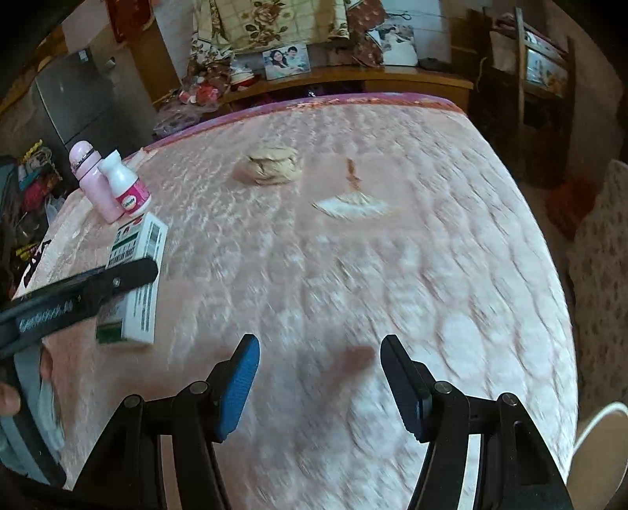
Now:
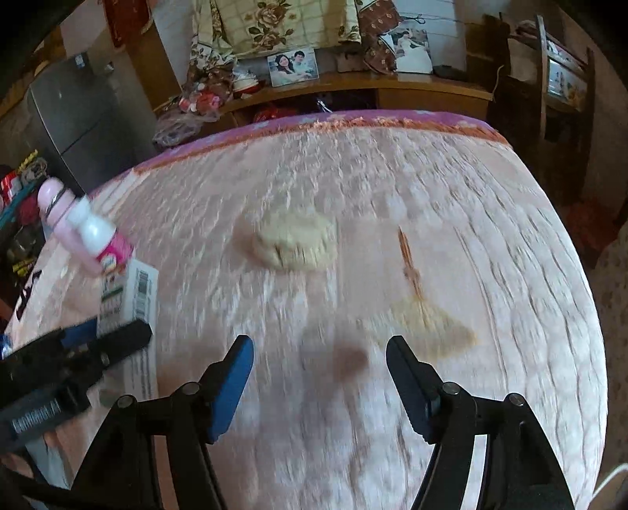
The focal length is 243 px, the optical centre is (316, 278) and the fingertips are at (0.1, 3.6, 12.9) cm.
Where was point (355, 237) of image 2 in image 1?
[318, 165]
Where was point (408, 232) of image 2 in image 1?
[354, 160]
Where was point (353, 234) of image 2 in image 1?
[316, 163]
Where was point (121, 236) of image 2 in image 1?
[142, 183]
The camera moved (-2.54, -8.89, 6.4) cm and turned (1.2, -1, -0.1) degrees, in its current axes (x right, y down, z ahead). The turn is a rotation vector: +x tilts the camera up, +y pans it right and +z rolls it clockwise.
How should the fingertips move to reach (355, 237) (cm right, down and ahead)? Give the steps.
In image 1: (318, 165)
Lens distortion: too large to triangulate
Depth by eye ≈ 18.7 cm
Right of the camera ≈ 3.1 cm
Down from the camera ≈ -3.3 cm
From the fingertips = (right, down, depth) − fingertips = (3.1, -3.3, 18.7) − (0.1, 3.6, 12.9) = (3.0, -6.9, 5.8) cm
Between the fingers? no
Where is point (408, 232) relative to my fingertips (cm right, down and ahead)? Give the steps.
In image 1: (354, 160)
Lens distortion: too large to triangulate
Depth by eye ≈ 17.9 cm
Right of the camera ≈ 7.3 cm
Down from the camera ≈ -3.6 cm
From the fingertips = (right, down, depth) − fingertips = (7.3, -3.6, 17.9) − (0.1, 3.6, 12.9) = (7.2, -7.2, 5.0) cm
Between the fingers? no
